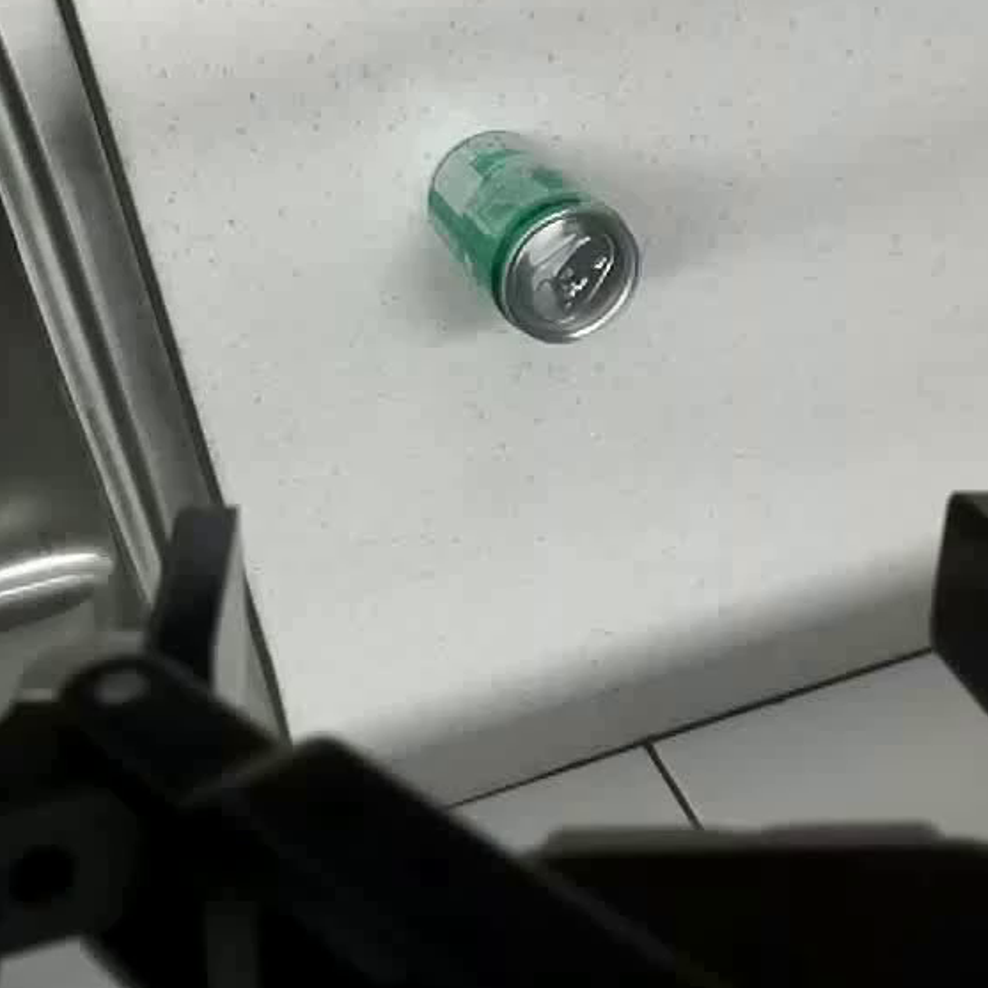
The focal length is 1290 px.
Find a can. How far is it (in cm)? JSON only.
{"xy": [536, 235], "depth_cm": 47.1}
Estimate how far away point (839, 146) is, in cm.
59.9
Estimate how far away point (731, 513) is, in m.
0.684
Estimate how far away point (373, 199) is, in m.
0.560
